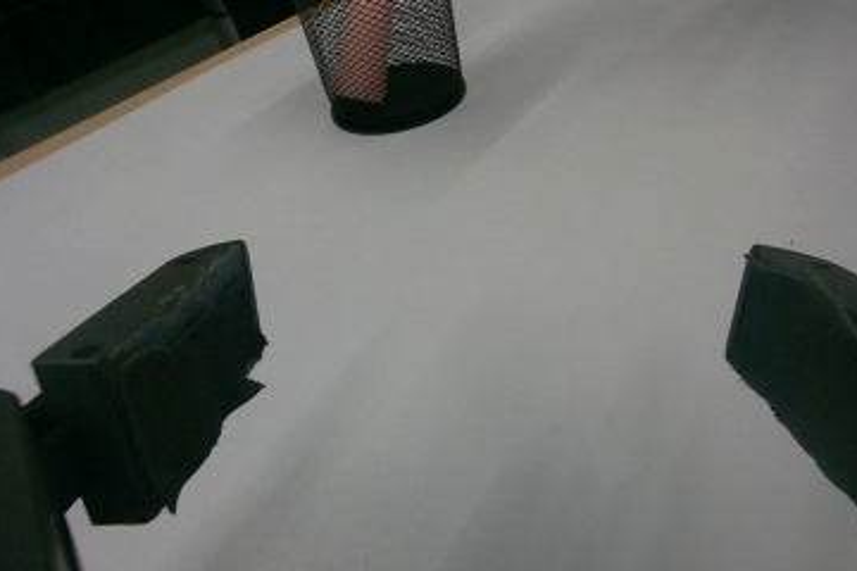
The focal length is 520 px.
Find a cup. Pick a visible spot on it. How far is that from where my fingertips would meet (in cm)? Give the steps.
Where the fingertips would meet: at (503, 294), depth ≈ 11.2 cm
Cup: at (386, 60), depth ≈ 27.0 cm
Forward = object depth - fingertip depth = 27.0 - 11.2 = 15.8 cm
Right of the fingertips ≈ -4.7 cm
Down from the fingertips ≈ -12.0 cm
Distance = √(forward² + right² + down²) = √(15.8² + (-4.7)² + (-12.0)²) = 20.4 cm
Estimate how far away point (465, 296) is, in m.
0.190
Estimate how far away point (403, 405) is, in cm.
16.0
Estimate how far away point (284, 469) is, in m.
0.150
